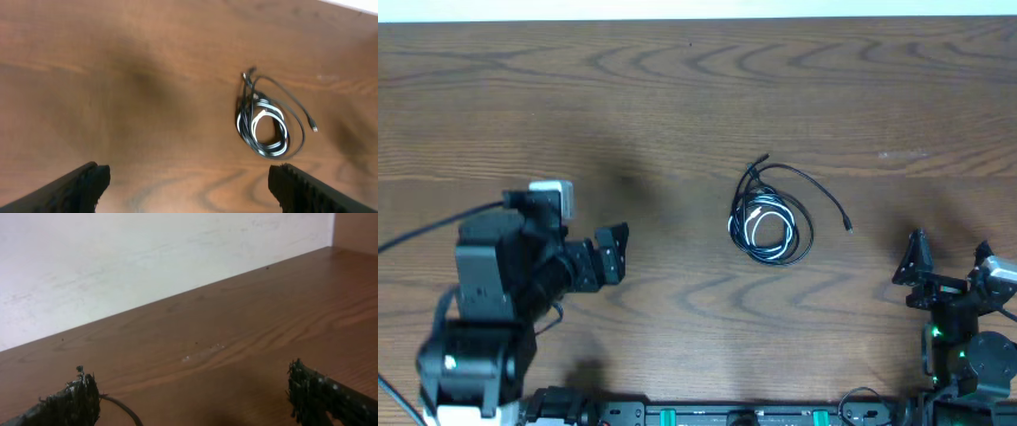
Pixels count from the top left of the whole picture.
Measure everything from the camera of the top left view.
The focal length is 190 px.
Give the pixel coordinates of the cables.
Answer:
[266, 121]

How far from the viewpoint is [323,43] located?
575 mm

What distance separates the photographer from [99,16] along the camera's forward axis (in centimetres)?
38.5

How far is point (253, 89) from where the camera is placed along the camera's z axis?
432 millimetres

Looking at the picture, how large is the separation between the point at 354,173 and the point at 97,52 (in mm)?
618

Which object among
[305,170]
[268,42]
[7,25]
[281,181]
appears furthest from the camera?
[268,42]

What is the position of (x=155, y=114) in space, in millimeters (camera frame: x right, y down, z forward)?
(-64, 15, 350)

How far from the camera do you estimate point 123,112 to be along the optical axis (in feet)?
1.100

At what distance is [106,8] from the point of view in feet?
1.296

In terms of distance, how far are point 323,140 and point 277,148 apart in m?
0.149

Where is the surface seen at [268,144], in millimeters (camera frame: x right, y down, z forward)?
(163, 78, 400)

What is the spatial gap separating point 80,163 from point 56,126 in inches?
2.80

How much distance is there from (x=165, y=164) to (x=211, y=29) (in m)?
0.327

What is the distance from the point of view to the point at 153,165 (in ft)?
1.053

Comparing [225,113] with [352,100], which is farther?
[352,100]

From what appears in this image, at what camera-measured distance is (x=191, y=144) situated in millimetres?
352

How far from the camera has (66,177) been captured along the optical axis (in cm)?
7.3

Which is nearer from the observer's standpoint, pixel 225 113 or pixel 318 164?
pixel 225 113
